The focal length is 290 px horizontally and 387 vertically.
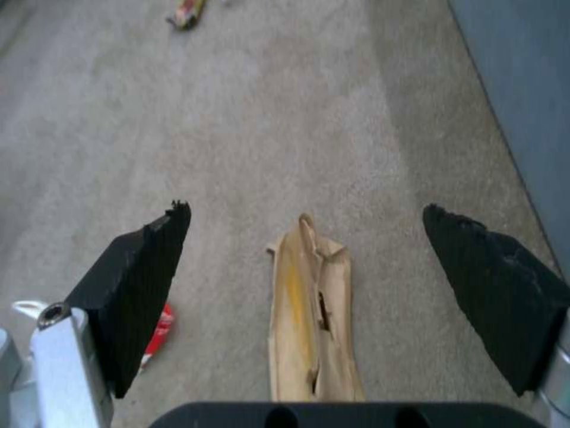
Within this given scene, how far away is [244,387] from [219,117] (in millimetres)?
326

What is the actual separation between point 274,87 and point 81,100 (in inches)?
16.97

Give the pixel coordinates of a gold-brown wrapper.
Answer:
(187, 12)

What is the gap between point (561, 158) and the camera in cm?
25.9

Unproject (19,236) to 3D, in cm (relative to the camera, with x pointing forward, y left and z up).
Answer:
(47.2, 43.7, -2.6)

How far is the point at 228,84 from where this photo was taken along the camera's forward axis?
52.3cm

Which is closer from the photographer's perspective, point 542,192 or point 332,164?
point 542,192

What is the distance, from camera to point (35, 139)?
584mm

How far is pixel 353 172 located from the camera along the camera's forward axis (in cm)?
38.2

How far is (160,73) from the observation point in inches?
23.07

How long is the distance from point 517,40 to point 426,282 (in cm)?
21.2

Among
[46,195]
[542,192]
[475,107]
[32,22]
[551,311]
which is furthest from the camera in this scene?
[32,22]

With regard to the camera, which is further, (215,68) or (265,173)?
(215,68)

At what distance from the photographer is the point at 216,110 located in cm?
49.8

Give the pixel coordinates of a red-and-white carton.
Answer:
[158, 332]

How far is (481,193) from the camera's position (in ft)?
1.09

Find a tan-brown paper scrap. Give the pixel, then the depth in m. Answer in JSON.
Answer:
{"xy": [312, 314], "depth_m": 0.261}

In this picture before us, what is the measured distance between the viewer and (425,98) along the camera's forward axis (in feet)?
1.34

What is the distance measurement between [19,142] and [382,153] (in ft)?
2.33

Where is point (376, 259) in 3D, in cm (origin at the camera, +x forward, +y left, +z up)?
(32.6, -10.3, -3.7)
